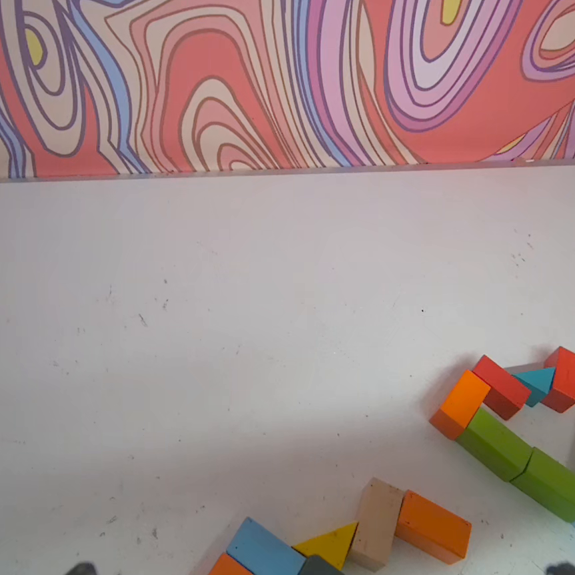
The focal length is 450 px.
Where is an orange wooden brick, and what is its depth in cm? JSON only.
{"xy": [454, 415], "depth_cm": 43.2}
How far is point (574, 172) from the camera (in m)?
0.769
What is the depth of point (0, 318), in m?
0.436
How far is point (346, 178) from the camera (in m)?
0.649
